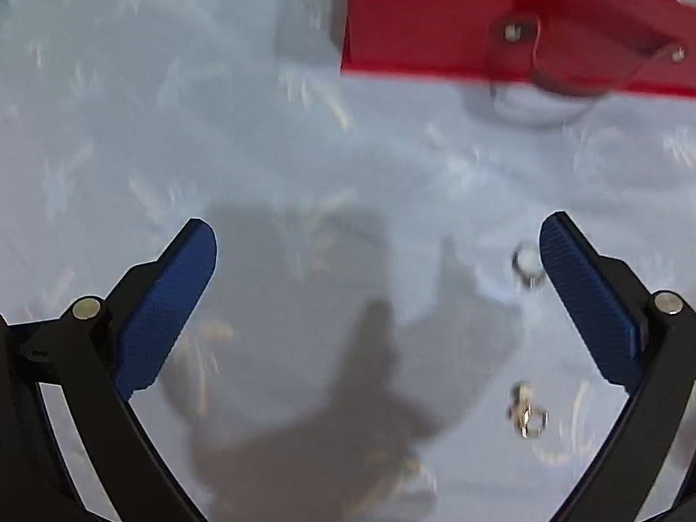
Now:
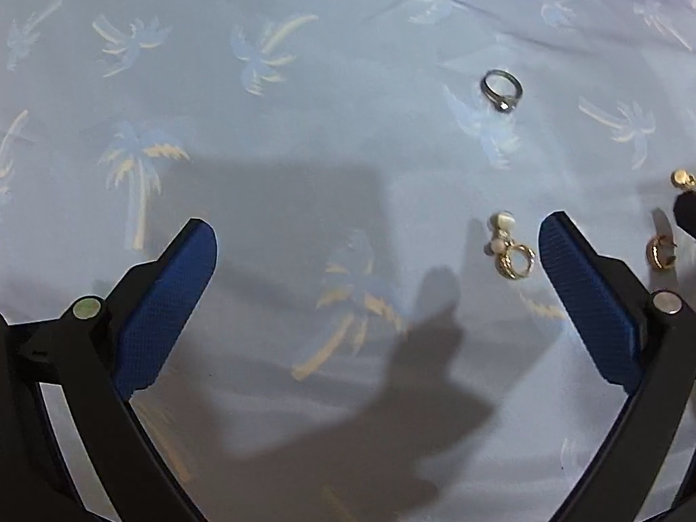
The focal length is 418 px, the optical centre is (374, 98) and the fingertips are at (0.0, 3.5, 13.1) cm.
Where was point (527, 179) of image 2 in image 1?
[547, 350]
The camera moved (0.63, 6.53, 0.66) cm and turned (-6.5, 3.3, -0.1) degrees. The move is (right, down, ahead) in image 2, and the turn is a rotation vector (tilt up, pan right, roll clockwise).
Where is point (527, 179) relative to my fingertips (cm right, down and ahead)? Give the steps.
In image 1: (547, 350)
Lens distortion: too large to triangulate
Estimated depth: about 16.9 cm
Right of the camera: about 6.6 cm
Down from the camera: about 3.5 cm
From the fingertips = (right, down, depth) - fingertips = (6.6, 3.5, 16.9) - (0.0, 3.5, 13.1) = (6.6, 0.0, 3.8) cm
Would the fingertips close on that exact spot? no
